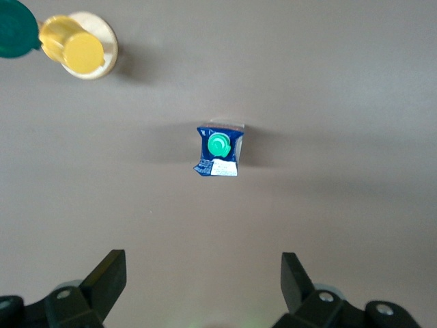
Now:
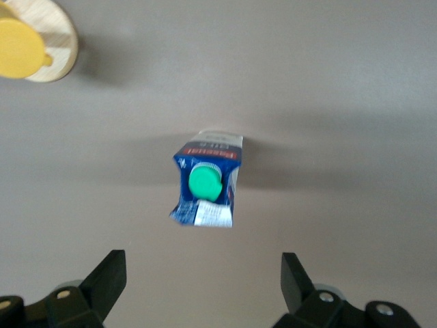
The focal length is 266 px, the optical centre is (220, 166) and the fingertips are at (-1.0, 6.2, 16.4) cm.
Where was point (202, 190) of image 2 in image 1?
[217, 151]
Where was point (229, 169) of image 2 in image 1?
[235, 137]
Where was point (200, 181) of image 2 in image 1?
[215, 144]
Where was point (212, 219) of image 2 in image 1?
[222, 172]
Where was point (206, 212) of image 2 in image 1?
[219, 166]
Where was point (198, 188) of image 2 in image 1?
[214, 150]
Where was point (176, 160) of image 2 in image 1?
[199, 131]
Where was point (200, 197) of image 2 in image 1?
[215, 155]
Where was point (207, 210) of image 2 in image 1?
[220, 165]
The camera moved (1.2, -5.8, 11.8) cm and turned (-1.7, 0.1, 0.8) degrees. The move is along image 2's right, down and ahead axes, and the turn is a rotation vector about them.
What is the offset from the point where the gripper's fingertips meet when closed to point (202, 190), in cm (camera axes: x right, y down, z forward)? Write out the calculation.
Same point in image 1: (217, 151)
Lens distortion: small
Without the rotation = (217, 151) rotated by (1.7, -0.1, -0.8) degrees = (216, 143)
Disparity in y = 143 - 190 = -47 px
Pixels from centre = 143 - 166 = -23 px
Depth = (focal length · move down - pixels from centre · move ahead) / disparity = (266 · (-5.8) - (-23) · 11.8) / (-47) = (-1542.8 - (-271.4)) / (-47) = -1271.4 / (-47) = 27.1 cm
Right of the camera = (x - centre x) · depth / focal length = (202 - 220) · 27.1 / 266 = -1.8 cm
Down from the camera = (y - centre y) · depth / focal length = (190 - 166) · 27.1 / 266 = 2.4 cm
From the fingertips = (right, down, depth) - fingertips = (-1.8, 2.4, 27.1) - (-1.0, 6.2, 16.4) = (-0.8, -3.8, 10.7) cm
Would closing now pinch that exact spot? no
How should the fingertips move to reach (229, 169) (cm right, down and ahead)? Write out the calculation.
Same point in image 1: (235, 137)
Lens distortion: small
Without the rotation = (235, 137) rotated by (1.7, -0.1, -0.8) degrees = (234, 129)
Disparity in y = 129 - 169 = -40 px
Pixels from centre = 129 - 166 = -37 px
Depth = (focal length · move down - pixels from centre · move ahead) / disparity = (266 · (-5.8) - (-37) · 11.8) / (-40) = (-1542.8 - (-436.6)) / (-40) = -1106.2 / (-40) = 27.7 cm
Right of the camera = (x - centre x) · depth / focal length = (229 - 220) · 27.7 / 266 = 0.9 cm
Down from the camera = (y - centre y) · depth / focal length = (169 - 166) · 27.7 / 266 = 0.3 cm
From the fingertips = (right, down, depth) - fingertips = (0.9, 0.3, 27.7) - (-1.0, 6.2, 16.4) = (1.9, -5.9, 11.3) cm
Would closing now pinch that exact spot? no
